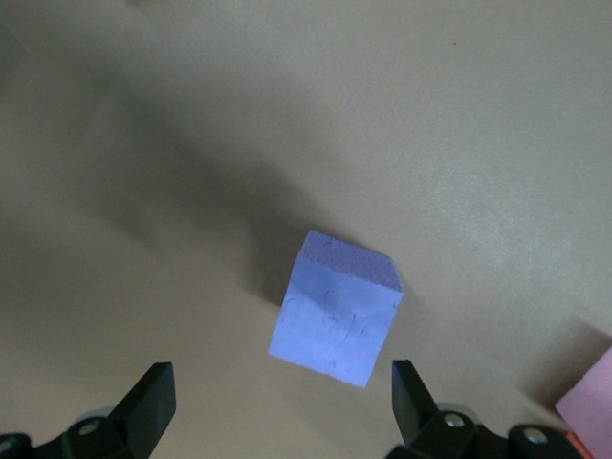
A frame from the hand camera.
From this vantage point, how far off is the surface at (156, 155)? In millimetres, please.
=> 247 mm
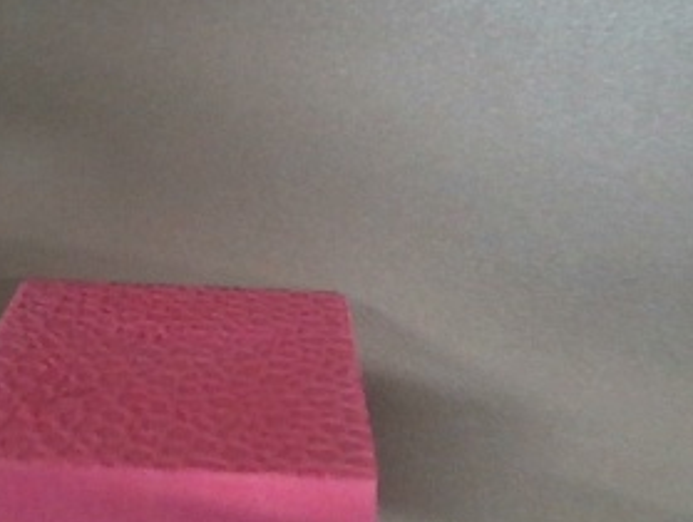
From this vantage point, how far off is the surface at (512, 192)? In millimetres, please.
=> 170 mm
